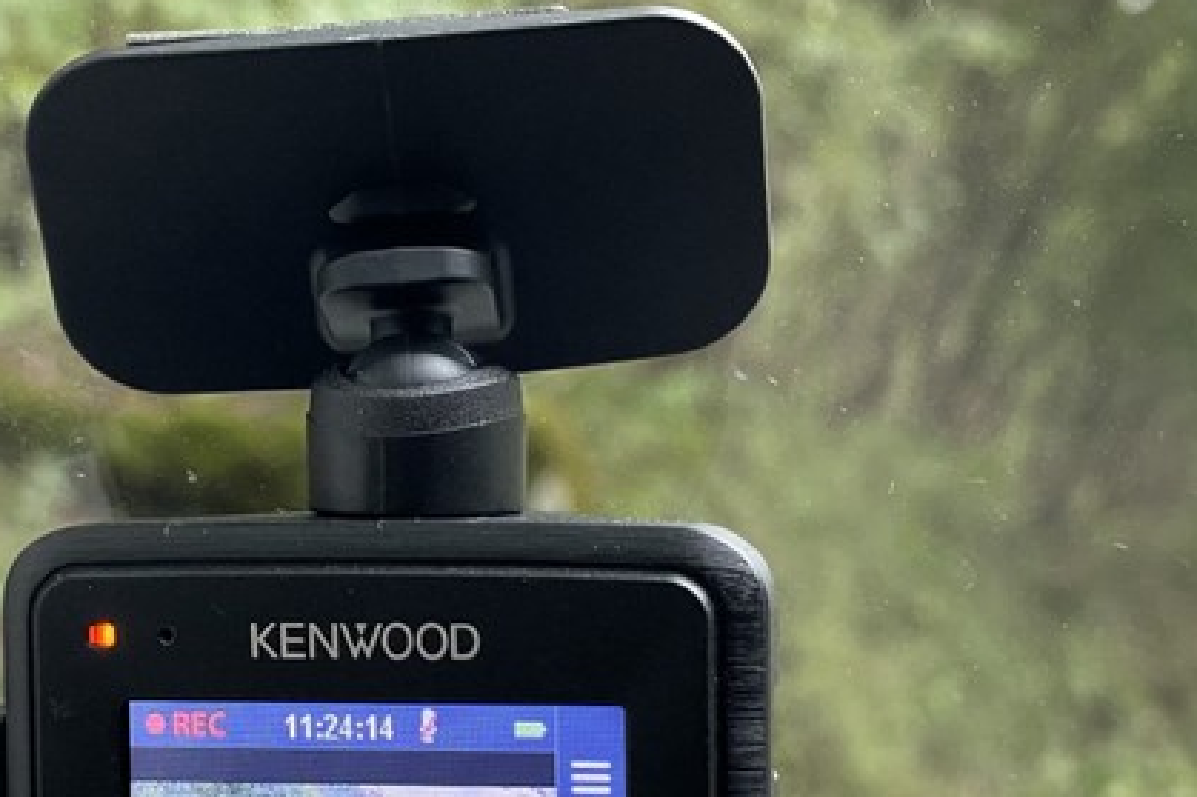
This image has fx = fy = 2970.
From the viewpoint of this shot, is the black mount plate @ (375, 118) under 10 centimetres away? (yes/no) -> No.
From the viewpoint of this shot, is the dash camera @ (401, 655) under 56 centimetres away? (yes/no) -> Yes.
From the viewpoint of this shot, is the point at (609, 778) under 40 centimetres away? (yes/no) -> Yes.
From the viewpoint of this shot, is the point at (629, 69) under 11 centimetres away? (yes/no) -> No.
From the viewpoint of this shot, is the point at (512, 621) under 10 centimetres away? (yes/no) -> No.
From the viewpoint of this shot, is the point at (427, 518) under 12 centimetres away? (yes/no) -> No.
